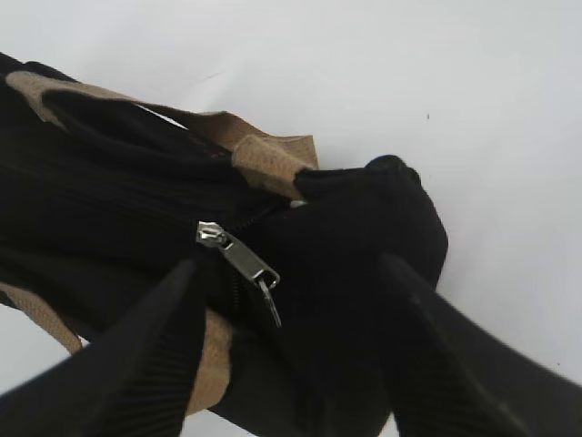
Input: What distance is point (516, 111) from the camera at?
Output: Approximately 29.2 centimeters
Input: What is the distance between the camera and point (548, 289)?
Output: Approximately 27.6 centimeters
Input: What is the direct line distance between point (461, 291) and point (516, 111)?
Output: Approximately 12.2 centimeters
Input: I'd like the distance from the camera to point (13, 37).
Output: Approximately 43.2 centimeters
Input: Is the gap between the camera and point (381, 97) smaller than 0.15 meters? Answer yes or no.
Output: No
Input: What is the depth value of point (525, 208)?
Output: Approximately 28.3 centimeters
